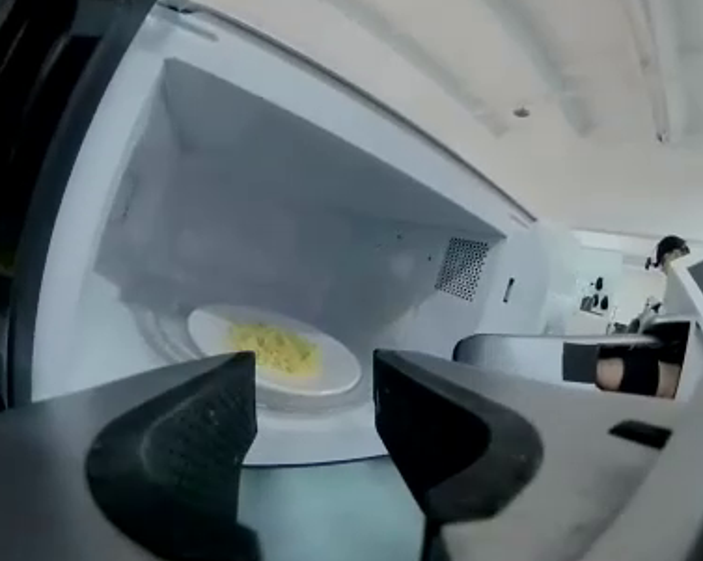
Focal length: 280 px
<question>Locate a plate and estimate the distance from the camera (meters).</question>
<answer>x=327, y=375, 0.233 metres</answer>
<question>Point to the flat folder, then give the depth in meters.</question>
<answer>no flat folder visible</answer>
